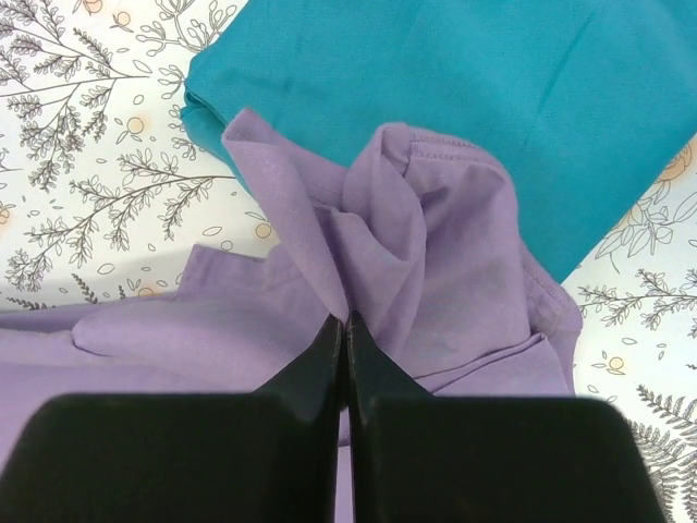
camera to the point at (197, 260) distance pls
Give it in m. About 0.237 meters
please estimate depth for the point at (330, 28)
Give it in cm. About 19.6 centimeters
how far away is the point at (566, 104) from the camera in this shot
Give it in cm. About 19.2 centimeters
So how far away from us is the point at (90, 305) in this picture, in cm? About 24.1 centimeters
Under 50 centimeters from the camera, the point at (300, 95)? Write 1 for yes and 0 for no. 1
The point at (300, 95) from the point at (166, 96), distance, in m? About 0.079 meters
